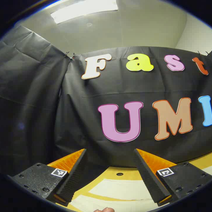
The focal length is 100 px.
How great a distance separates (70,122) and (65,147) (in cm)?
26.0

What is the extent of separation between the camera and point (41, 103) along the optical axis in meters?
0.589

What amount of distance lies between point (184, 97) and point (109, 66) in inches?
26.46

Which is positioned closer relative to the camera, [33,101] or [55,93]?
[33,101]

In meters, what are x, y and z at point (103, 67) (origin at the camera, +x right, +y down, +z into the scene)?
(-0.027, -0.373, 0.739)

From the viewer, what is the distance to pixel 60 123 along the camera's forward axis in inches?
27.97

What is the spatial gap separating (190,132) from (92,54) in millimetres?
1207

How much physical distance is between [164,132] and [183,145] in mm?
264

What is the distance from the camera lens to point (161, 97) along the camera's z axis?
1.898 feet

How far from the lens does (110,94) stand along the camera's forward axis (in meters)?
0.651

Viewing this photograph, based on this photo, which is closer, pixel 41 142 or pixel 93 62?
pixel 41 142

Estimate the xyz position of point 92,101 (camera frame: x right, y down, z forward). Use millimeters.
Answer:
(-100, -40, 680)

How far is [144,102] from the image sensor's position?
588mm

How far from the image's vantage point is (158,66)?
0.643 metres

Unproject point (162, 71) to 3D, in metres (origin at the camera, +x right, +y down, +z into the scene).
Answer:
(0.459, -0.327, 0.624)

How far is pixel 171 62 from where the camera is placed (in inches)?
24.63

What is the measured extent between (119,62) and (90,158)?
0.952m

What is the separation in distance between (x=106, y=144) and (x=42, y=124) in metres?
0.504

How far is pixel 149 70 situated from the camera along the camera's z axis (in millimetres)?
650

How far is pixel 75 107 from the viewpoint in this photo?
2.310ft
